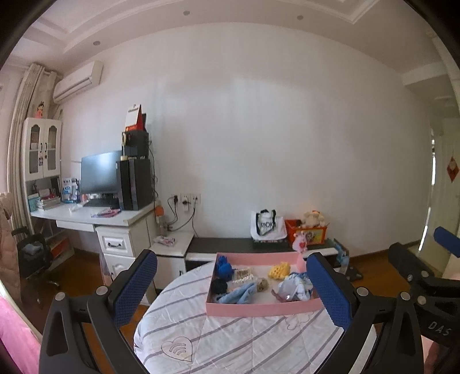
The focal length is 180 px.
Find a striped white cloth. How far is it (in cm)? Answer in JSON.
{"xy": [176, 339], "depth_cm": 28.7}
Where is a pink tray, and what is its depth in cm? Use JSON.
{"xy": [214, 309], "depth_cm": 36.8}
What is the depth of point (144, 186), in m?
1.304
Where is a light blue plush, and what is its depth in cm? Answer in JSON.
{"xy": [240, 295], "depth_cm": 39.2}
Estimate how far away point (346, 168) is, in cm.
145.9
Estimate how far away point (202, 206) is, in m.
1.534
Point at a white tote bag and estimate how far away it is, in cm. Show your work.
Pixel: (267, 226)
Edge pixels: (250, 225), (285, 225)
Size in pixels = 285 - 250 = 35 px
Physical size ≈ 28.5 cm
Depth = focal length × physical size / size in pixels = 180 × 28.5 / 35 = 146.6 cm
